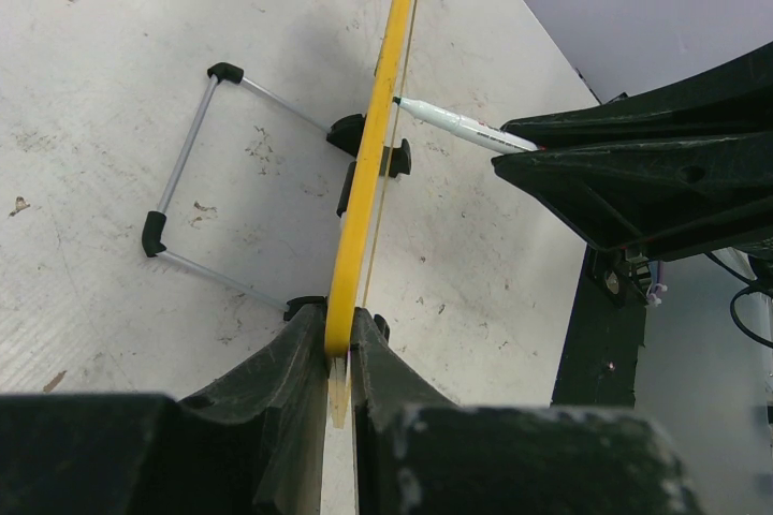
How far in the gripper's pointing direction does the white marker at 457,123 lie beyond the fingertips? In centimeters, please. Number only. 10.5
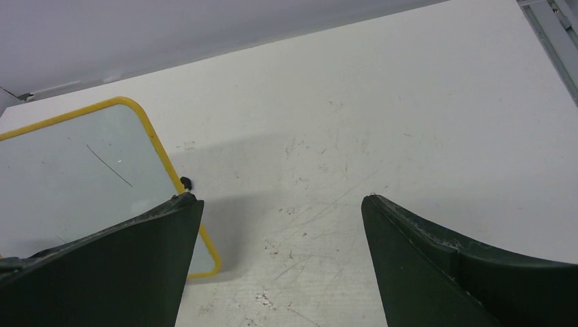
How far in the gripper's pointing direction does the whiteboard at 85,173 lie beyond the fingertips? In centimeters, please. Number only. 9.0
